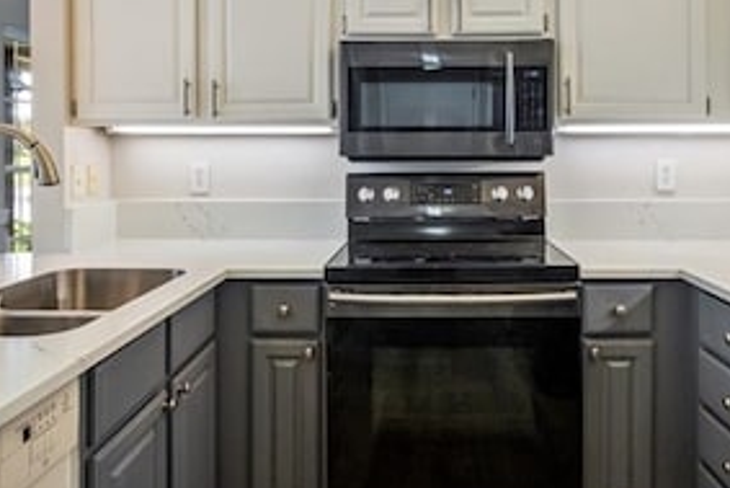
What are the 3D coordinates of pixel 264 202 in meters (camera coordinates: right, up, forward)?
(-0.39, 0.18, 3.01)

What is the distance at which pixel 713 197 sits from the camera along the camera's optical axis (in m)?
2.86

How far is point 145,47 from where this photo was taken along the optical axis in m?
2.67

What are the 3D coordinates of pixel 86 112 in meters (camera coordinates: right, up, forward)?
(-1.00, 0.48, 2.71)

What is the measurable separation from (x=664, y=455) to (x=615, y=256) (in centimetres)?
63

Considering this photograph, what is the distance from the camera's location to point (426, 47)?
251 centimetres

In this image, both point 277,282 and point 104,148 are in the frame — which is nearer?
point 277,282

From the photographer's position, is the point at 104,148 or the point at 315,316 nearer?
the point at 315,316

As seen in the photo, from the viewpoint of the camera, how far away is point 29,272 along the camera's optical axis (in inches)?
91.9

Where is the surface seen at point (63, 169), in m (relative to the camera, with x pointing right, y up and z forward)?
(-1.07, 0.28, 2.73)

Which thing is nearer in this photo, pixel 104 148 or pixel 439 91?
pixel 439 91

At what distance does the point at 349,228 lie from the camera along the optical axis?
2.81 m

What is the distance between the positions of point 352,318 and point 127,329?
793 mm

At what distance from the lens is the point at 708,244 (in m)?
2.78

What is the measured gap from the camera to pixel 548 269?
7.26 ft

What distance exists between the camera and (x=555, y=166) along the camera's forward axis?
2904mm

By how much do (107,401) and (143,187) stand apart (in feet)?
5.27

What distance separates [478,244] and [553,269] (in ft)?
1.63

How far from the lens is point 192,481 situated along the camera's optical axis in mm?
2207

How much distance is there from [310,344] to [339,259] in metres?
0.28

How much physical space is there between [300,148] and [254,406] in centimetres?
105
